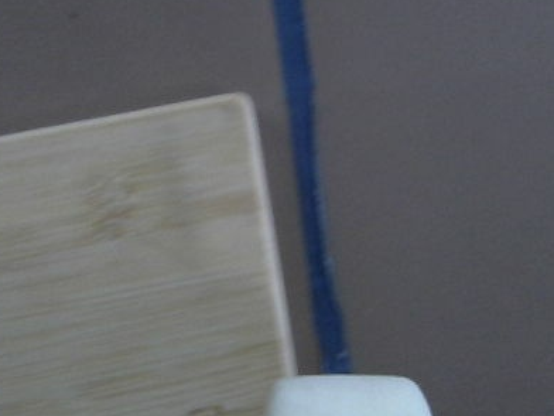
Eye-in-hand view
Q: What's the depth to the point at (392, 381)? Tell me briefly.
A: 6 inches from the camera.
Q: I need to know: is the point at (3, 60) over 4 inches from the camera? Write 1 for yes and 0 for no.
A: 1
Q: Find the distance between the point at (175, 314) and the camera. Tell me briefly.
A: 8 inches.
Q: How far is the point at (392, 381) located from the point at (81, 129)? Tell me briefly.
A: Looks like 5 inches.
Q: is the camera less than 20 inches away from the point at (12, 289)
Write 1 for yes and 0 for no.
A: 1
